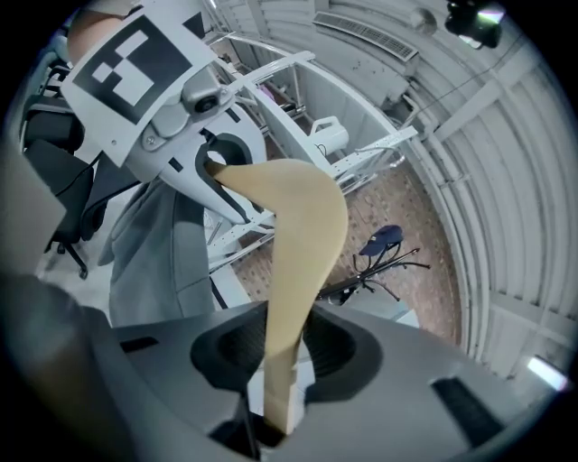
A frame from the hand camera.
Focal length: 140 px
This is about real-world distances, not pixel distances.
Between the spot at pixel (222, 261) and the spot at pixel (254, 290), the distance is 497 millimetres.
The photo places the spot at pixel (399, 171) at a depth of 1051 millimetres.
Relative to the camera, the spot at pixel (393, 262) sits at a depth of 642 millimetres.
